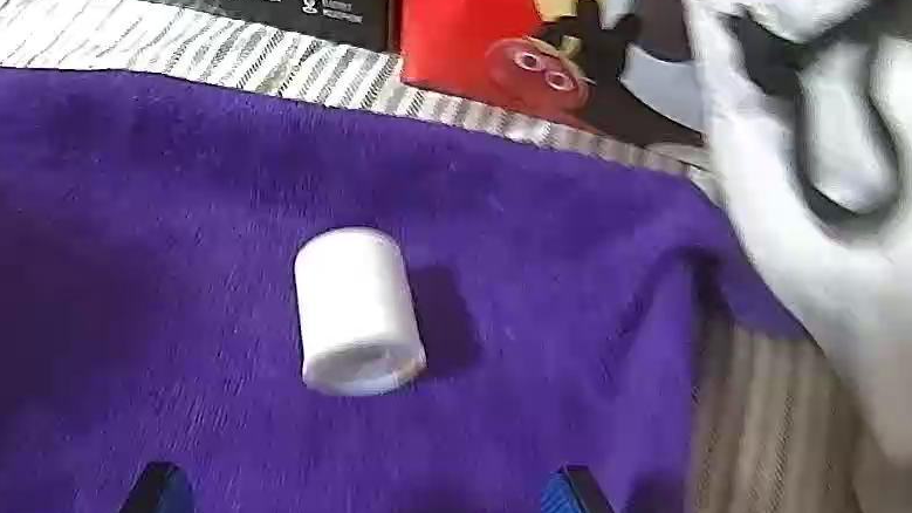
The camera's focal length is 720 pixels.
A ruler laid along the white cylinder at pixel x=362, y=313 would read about 4 centimetres.
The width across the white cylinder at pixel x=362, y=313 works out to 3 centimetres.
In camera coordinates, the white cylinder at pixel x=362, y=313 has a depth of 17 centimetres.
